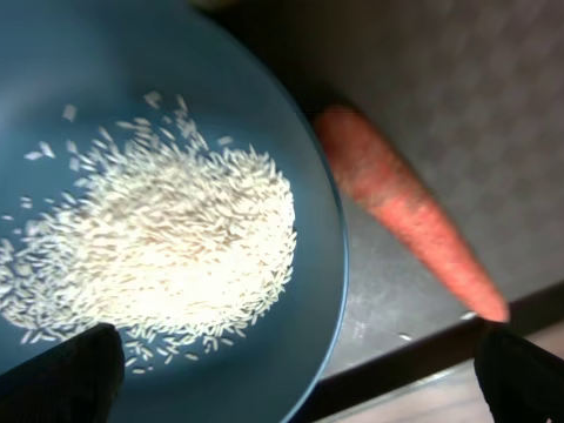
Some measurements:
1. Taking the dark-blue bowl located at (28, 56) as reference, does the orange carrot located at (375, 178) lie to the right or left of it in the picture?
right
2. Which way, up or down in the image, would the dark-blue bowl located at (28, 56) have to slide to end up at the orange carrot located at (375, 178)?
down
